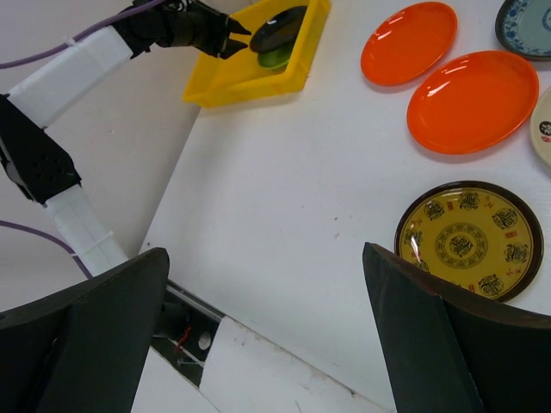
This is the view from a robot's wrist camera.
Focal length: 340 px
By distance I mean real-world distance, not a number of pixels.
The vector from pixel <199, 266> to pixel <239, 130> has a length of 30.9 cm.
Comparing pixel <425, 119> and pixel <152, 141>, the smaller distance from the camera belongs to pixel <425, 119>.
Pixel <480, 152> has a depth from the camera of 41.6 cm.
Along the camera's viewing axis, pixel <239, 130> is 75.9 cm out.
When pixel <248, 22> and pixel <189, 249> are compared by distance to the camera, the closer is pixel <189, 249>.
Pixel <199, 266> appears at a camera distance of 68.1 cm.
